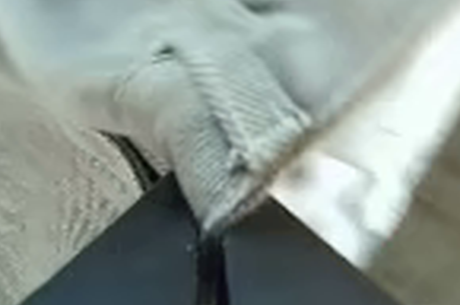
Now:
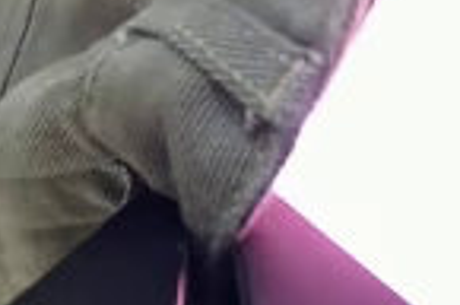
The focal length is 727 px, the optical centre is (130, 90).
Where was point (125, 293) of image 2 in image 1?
on the gripper
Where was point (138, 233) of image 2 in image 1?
on the gripper
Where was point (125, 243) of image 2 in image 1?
on the gripper
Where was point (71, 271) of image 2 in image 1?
on the gripper
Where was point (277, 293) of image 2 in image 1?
on the gripper
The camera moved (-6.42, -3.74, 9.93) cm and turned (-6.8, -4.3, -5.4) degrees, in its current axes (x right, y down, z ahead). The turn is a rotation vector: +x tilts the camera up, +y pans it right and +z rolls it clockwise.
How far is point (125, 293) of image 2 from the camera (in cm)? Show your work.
In image 1: it moves with the camera, so can't triangulate
Depth ≈ 10.4 cm
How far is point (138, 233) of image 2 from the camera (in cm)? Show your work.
In image 1: it moves with the camera, so can't triangulate
Depth ≈ 12.4 cm
